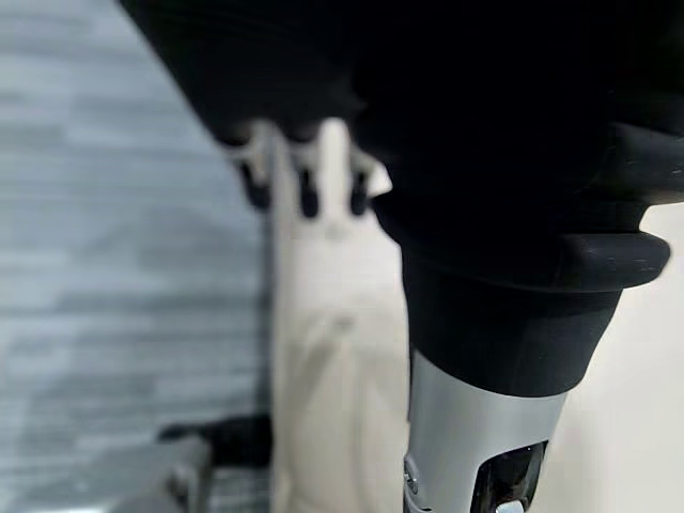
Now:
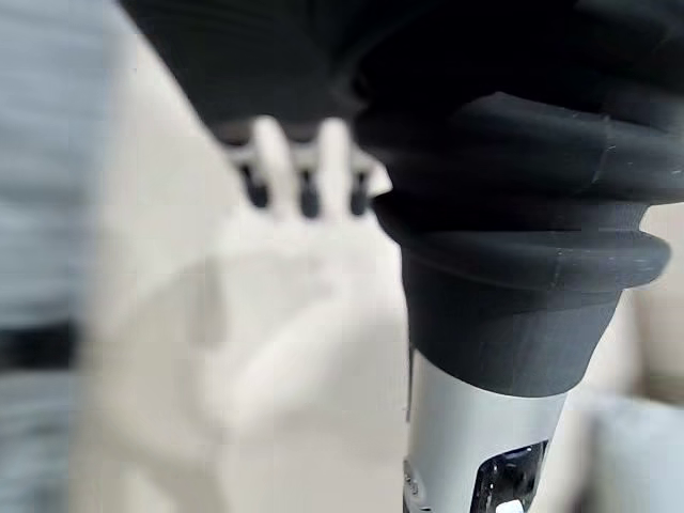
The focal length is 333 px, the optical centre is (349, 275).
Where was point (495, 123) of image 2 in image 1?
on the gripper
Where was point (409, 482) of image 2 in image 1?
on the gripper
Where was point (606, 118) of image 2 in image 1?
on the gripper
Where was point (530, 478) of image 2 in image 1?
on the gripper
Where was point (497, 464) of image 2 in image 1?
on the gripper
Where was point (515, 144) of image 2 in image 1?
on the gripper
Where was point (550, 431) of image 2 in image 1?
on the gripper
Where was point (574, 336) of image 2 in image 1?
on the gripper
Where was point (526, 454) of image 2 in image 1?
on the gripper
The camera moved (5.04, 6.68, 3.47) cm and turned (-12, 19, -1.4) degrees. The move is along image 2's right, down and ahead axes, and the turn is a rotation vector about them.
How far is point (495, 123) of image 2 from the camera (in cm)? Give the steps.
In image 1: it moves with the camera, so can't triangulate
Depth by eye ≈ 5.9 cm
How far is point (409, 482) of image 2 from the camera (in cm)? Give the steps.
In image 1: it moves with the camera, so can't triangulate
Depth by eye ≈ 10.6 cm
